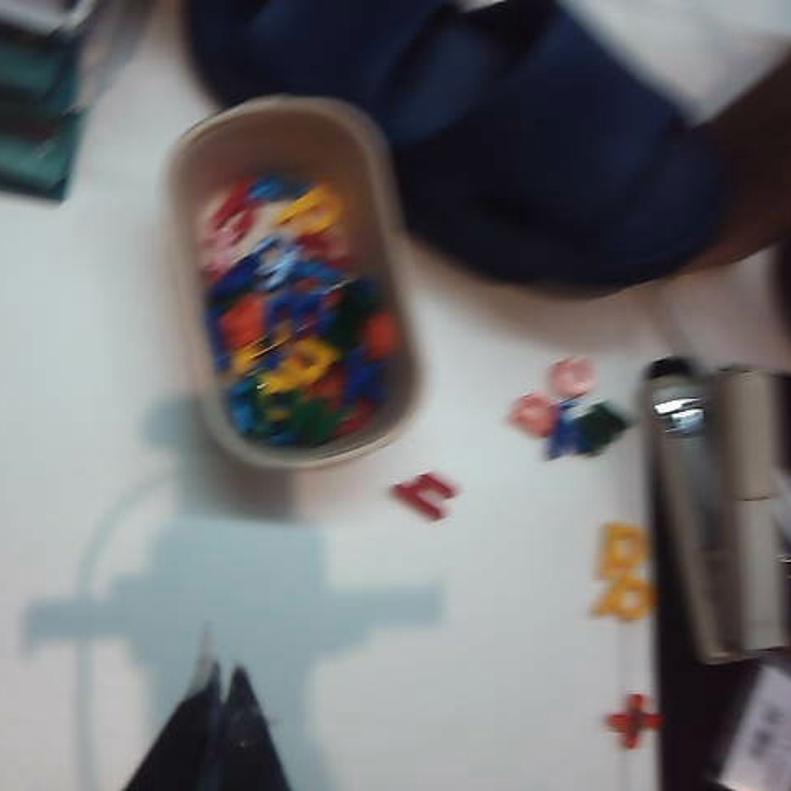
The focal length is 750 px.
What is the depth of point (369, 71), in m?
0.404
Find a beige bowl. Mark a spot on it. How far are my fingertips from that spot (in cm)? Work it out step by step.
Where the fingertips would meet: pixel (222, 685), depth ≈ 9.6 cm
Beige bowl: pixel (399, 355), depth ≈ 39.4 cm
Ahead = object depth - fingertip depth = 39.4 - 9.6 = 29.8 cm
Right of the fingertips ≈ 6.5 cm
Down from the fingertips ≈ -5.7 cm
Total distance = √(ahead² + right² + down²) = √(29.8² + 6.5² + (-5.7)²) = 31.0 cm
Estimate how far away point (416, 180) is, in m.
0.414
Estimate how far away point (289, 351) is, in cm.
40.4
